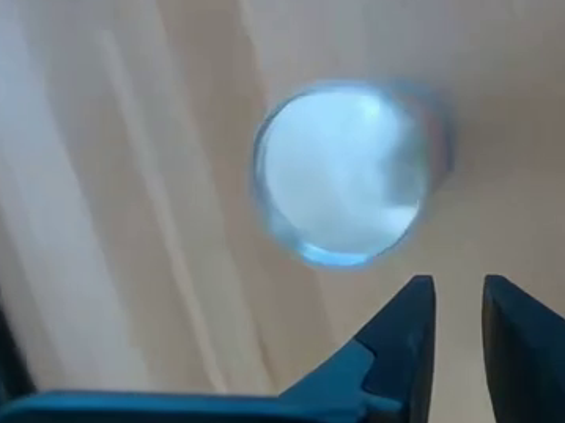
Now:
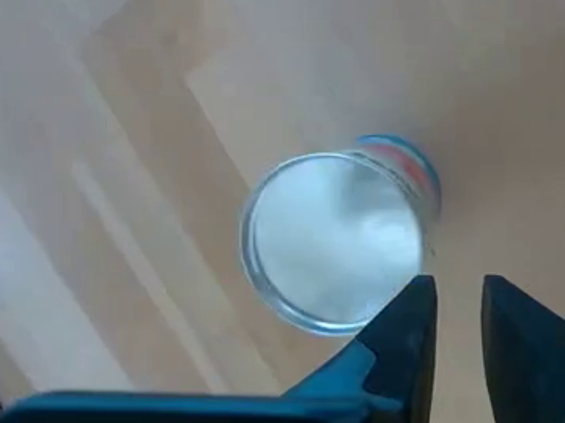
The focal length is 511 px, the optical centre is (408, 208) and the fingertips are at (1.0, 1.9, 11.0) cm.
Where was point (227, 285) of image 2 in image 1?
[228, 214]
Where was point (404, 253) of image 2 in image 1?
[404, 210]
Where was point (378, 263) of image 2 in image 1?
[379, 213]
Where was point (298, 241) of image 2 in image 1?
[308, 167]
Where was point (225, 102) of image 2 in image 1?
[268, 16]
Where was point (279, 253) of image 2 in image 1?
[287, 173]
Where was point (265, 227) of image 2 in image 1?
[278, 141]
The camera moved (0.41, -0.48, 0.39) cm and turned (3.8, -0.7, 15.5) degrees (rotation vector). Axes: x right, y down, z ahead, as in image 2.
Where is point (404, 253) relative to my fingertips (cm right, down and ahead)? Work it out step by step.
In image 1: (404, 210)
Lens distortion: small
With the camera's turn undone = (404, 210) rotated by (-3.8, 0.7, -15.5) degrees = (415, 244)
Parallax in x = 415 - 404 = 11 px
Pixels from centre = 415 - 408 = 7 px
Depth = (focal length × move right - pixels from centre × move ahead) / parallax = (511 × 0.41 - 7 × 0.39) / 11 = (209.51 - 2.73) / 11 = 206.78 / 11 = 18.8 cm
Right of the camera = (x - centre x) × depth / focal length = (404 - 408) × 18.8 / 511 = -0.1 cm
Down from the camera = (y - centre y) × depth / focal length = (253 - 208) × 18.8 / 511 = 1.7 cm
Offset = (right, down, depth) - fingertips = (-0.1, 1.7, 18.8) - (1.0, 1.9, 11.0) = (-1.1, -0.2, 7.8) cm
Between the fingers? no
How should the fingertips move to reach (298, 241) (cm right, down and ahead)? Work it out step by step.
In image 1: (308, 167)
Lens distortion: small
With the camera's turn undone = (308, 167) rotated by (-3.8, 0.7, -15.5) degrees = (312, 228)
Parallax in x = 312 - 298 = 14 px
Pixels from centre = 312 - 408 = -96 px
Depth = (focal length × move right - pixels from centre × move ahead) / parallax = (511 × 0.41 - (-96) × 0.39) / 14 = (209.51 - (-37.44)) / 14 = 246.95 / 14 = 17.6 cm
Right of the camera = (x - centre x) × depth / focal length = (298 - 408) × 17.6 / 511 = -3.8 cm
Down from the camera = (y - centre y) × depth / focal length = (241 - 208) × 17.6 / 511 = 1.1 cm
Offset = (right, down, depth) - fingertips = (-3.8, 1.1, 17.6) - (1.0, 1.9, 11.0) = (-4.8, -0.8, 6.6) cm
Between the fingers? no
